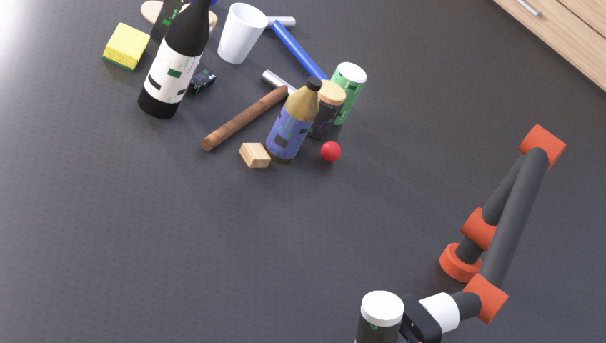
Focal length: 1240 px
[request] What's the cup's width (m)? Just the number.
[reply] 0.07
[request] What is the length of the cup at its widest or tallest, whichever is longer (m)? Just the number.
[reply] 0.12
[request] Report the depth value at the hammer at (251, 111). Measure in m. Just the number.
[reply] 2.45
